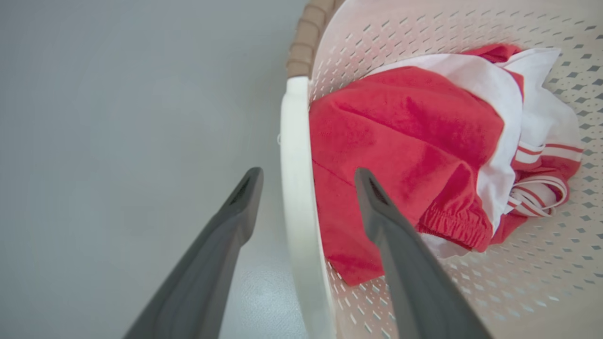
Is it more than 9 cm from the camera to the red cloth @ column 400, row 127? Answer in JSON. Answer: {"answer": true}
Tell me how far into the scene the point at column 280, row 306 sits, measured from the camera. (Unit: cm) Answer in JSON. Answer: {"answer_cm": 22.6}
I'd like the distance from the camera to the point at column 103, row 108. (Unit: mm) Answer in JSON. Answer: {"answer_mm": 200}
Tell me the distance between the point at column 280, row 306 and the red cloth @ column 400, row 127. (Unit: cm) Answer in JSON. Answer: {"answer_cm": 20.1}
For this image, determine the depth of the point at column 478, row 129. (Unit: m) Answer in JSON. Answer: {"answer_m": 0.152}
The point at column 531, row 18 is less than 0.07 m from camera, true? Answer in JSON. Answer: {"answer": false}
